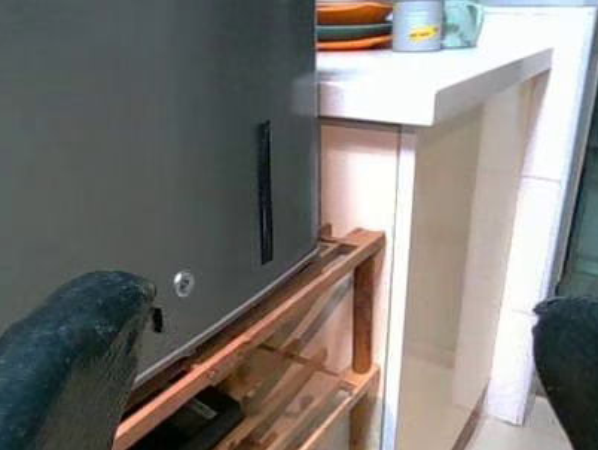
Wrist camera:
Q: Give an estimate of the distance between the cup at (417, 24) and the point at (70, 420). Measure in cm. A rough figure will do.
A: About 96 centimetres
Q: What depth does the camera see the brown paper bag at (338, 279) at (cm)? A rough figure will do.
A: I can't spot any brown paper bag.
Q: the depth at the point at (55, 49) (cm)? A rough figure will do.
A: About 33 centimetres
